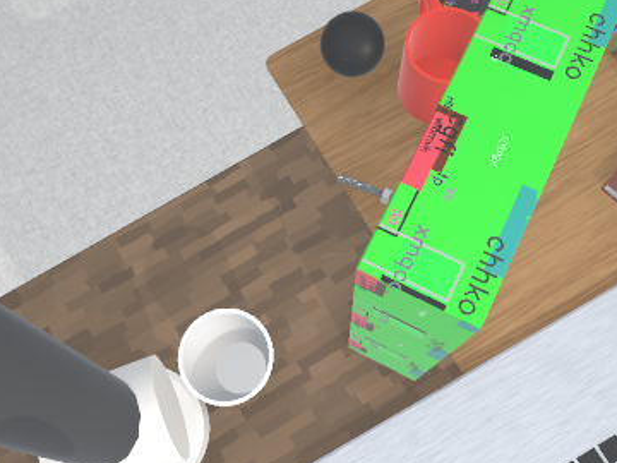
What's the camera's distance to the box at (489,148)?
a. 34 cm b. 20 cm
a
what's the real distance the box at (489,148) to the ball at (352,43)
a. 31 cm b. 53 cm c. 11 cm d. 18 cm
a
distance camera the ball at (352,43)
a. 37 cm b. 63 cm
b
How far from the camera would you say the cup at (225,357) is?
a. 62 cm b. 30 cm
a
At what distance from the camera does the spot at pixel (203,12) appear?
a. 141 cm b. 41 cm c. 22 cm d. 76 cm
a
